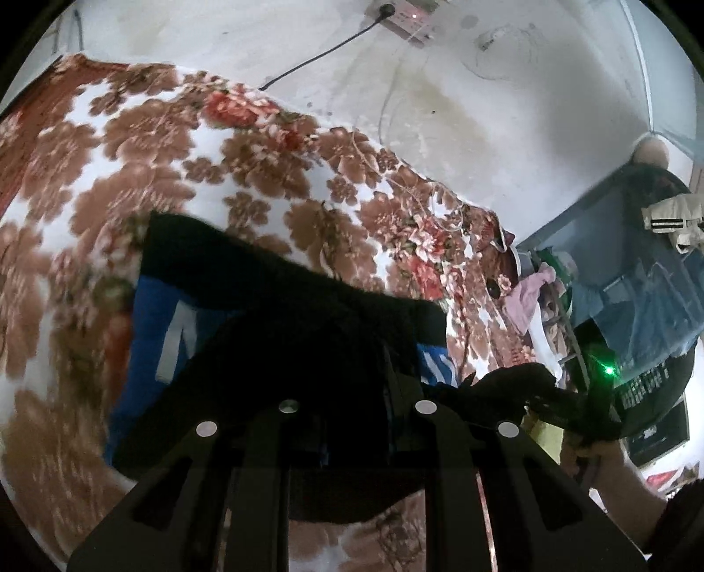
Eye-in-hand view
(1) Please verify whether the lens is less than 80 centimetres from the large black garment at (281, 281).
Solution: Yes.
(2) Out of the spot at pixel (203, 250) and the spot at pixel (455, 265), which is closer in?
Solution: The spot at pixel (203, 250).
(3) Which is the more distant of the spot at pixel (458, 382) and the spot at pixel (512, 250)?
Solution: The spot at pixel (512, 250).
(4) From the camera's viewpoint, is the spot at pixel (522, 302) closer in than the spot at pixel (141, 313)?
Solution: No.
